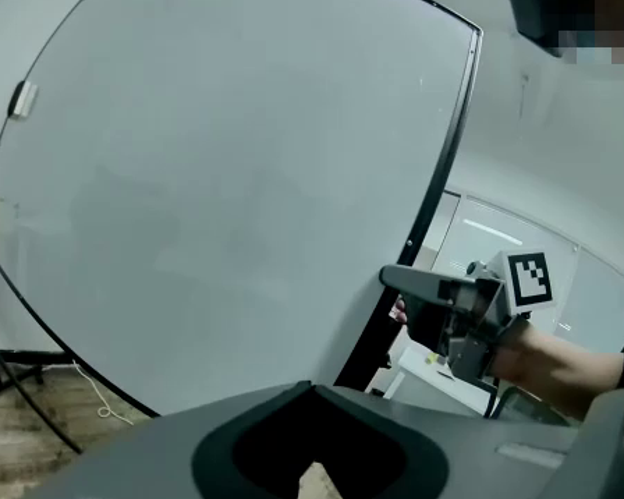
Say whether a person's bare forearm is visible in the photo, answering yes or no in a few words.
Yes, it is visible.

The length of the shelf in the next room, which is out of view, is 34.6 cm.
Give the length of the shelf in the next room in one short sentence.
The shelf in the next room is 34.6 cm long.

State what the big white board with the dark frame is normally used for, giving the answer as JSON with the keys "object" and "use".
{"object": "whiteboard", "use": "writing and drawing with erasable markers"}

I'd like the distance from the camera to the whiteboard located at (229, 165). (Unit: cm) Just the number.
28.5

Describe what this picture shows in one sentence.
A wide-angle view from a gripper shows a large whiteboard with a dark frame, with another gripper bearing a black-and-white square marker at its right edge and a person's forearm behind it.

